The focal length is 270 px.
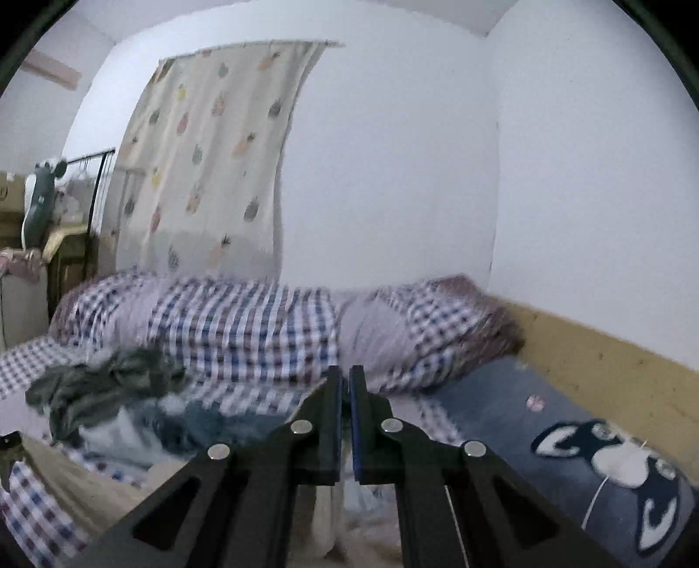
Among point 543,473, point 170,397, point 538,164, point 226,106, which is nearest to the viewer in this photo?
point 543,473

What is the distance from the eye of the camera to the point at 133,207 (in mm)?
1117

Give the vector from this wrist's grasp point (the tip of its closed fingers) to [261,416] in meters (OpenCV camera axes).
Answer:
(-0.197, 0.227, 0.443)

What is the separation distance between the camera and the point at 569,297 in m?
0.695

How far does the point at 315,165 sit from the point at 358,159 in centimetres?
20.1

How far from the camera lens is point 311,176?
1.129 meters

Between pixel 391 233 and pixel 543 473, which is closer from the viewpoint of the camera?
pixel 543 473

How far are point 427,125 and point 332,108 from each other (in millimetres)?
478

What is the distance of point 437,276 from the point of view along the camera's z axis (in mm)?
1225

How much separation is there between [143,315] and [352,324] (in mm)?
703

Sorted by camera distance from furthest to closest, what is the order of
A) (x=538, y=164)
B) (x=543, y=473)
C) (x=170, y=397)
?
(x=538, y=164), (x=170, y=397), (x=543, y=473)

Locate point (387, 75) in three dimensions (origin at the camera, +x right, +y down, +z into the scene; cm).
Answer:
(22.4, -119.3, 102.4)

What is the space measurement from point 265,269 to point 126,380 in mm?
803

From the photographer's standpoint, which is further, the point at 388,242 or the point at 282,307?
the point at 388,242

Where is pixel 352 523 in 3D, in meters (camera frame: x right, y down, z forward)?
(0.014, 0.385, 0.357)

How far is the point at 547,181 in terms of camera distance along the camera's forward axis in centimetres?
80.5

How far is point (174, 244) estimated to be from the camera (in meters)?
1.168

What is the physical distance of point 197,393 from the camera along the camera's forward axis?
649 mm

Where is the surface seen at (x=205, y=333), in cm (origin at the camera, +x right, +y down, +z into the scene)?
(-42.7, 9.2, 75.1)

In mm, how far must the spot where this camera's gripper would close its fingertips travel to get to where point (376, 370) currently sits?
697

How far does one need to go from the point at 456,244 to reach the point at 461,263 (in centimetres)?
9.9

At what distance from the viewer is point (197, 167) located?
3.724ft

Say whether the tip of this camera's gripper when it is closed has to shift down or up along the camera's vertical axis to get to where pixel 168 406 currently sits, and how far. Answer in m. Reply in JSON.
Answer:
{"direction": "down", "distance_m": 0.214}

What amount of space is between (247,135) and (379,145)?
67.3 cm

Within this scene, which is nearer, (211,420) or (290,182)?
(211,420)

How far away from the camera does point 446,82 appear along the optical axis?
3.400ft

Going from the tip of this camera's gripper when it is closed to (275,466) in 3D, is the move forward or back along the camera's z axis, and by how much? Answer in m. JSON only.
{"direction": "back", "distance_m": 0.070}
